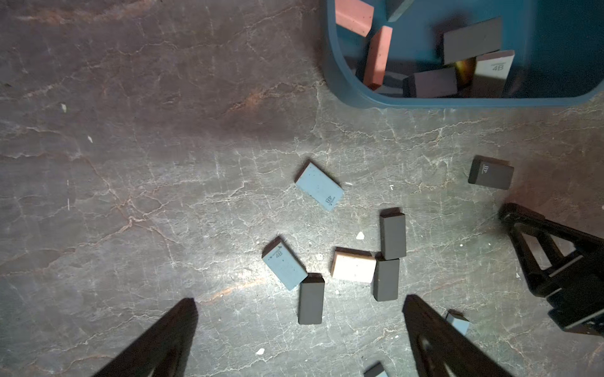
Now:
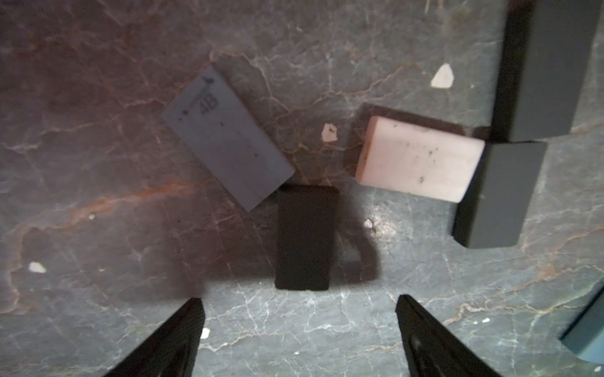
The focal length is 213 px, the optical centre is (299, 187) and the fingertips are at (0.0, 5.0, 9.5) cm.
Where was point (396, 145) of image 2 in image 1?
[344, 264]
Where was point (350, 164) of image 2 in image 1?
[328, 268]
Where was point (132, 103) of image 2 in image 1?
[247, 251]
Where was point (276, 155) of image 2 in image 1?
[301, 270]
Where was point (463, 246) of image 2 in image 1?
[376, 300]
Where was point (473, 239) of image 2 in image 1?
[378, 297]
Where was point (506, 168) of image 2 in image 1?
[386, 269]
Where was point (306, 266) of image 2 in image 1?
[312, 313]
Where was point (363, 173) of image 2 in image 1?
[333, 273]
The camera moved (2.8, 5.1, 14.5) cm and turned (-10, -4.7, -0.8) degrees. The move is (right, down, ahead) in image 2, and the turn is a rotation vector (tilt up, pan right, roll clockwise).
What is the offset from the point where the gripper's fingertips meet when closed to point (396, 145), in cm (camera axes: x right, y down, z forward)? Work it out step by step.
Same point in image 1: (344, 264)
Lens distortion: small, but non-square pixels can throw off triangulation
Depth ~ 8.0 cm
Right of the camera = (x - centre x) * depth / focal length = (396 - 299) * 8.0 / 213 = 3.6 cm
Down from the camera = (y - centre y) * depth / focal length = (145 - 187) * 8.0 / 213 = -1.6 cm
Offset = (right, down, depth) - fingertips = (3.6, -1.6, 8.0) - (0.0, 5.0, 9.5) = (3.6, -6.6, -1.5) cm
Between the fingers? no
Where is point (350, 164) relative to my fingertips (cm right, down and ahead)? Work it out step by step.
Same point in image 1: (328, 268)
Lens distortion: small, but non-square pixels can throw off triangulation
Depth ~ 9.1 cm
Right of the camera = (x - centre x) * depth / focal length = (350 - 299) * 9.1 / 213 = 2.2 cm
Down from the camera = (y - centre y) * depth / focal length = (164 - 187) * 9.1 / 213 = -1.0 cm
Offset = (right, down, depth) - fingertips = (2.2, -1.0, 9.1) - (0.0, 5.0, 9.5) = (2.2, -6.0, -0.4) cm
Between the fingers? no
